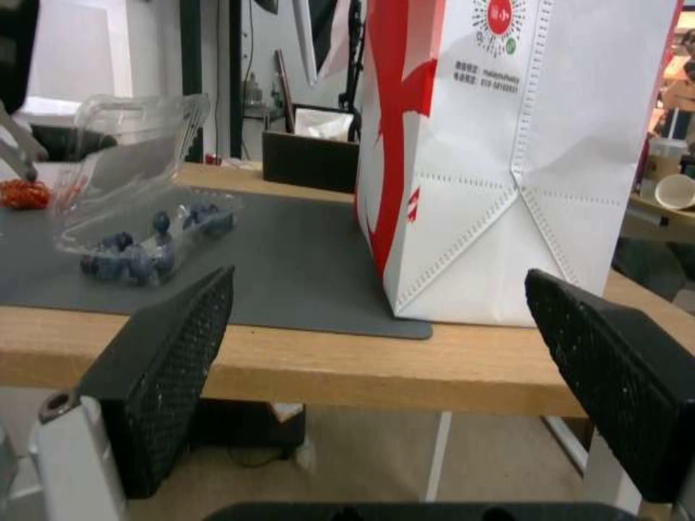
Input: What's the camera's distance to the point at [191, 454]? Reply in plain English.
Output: Maybe 1.186 meters.
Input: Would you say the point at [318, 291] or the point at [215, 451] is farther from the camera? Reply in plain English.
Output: The point at [215, 451] is deeper.
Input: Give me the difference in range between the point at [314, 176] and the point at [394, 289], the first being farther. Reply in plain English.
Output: Approximately 0.434 meters.
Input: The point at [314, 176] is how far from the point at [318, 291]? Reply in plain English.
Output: 0.431 meters
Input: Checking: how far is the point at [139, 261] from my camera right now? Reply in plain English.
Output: About 0.311 meters.
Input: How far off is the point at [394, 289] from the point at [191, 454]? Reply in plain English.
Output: 1.151 meters
